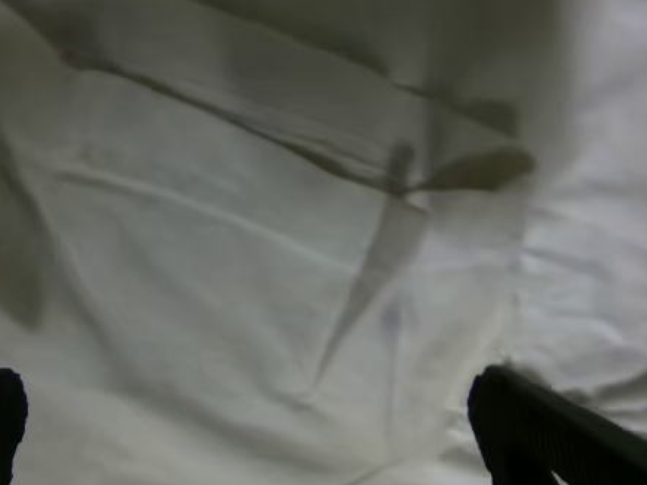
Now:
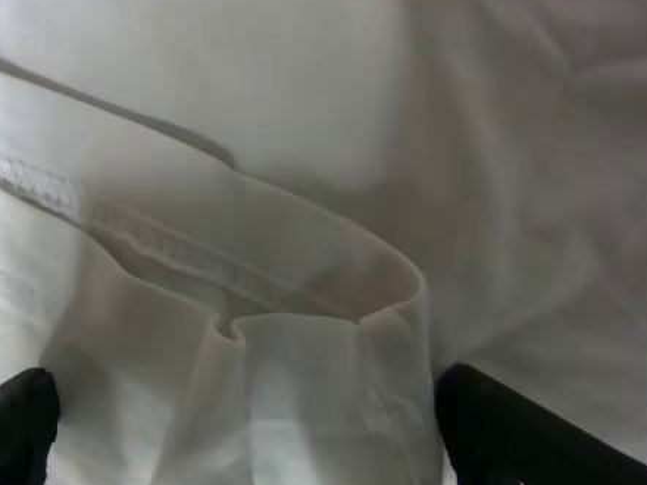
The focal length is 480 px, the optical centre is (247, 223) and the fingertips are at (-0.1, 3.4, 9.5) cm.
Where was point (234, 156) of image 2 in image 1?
[387, 66]
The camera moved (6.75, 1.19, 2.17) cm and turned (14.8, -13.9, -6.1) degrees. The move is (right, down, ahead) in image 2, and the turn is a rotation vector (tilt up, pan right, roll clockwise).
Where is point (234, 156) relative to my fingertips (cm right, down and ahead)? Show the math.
In image 1: (387, 66)
Lens distortion: small
Corrected for the turn = (387, 66) rotated by (-14.8, 13.9, 6.1) degrees = (527, 209)
Shift in x = 527 - 234 = 293 px
Pixels from centre = 527 - 247 = 280 px
Depth = (focal length · move right - pixels from centre · move ahead) / shift = (480 · 6.75 - 280 · 2.17) / 293 = (3240 - 607.6) / 293 = 2632.4 / 293 = 9.0 cm
Right of the camera = (x - centre x) · depth / focal length = (234 - 247) · 9.0 / 480 = -0.2 cm
Down from the camera = (y - centre y) · depth / focal length = (156 - 223) · 9.0 / 480 = -1.3 cm
Offset = (right, down, depth) - fingertips = (-0.2, -1.3, 9.0) - (-0.1, 3.4, 9.5) = (-0.1, -4.7, -0.5) cm
Between the fingers? no
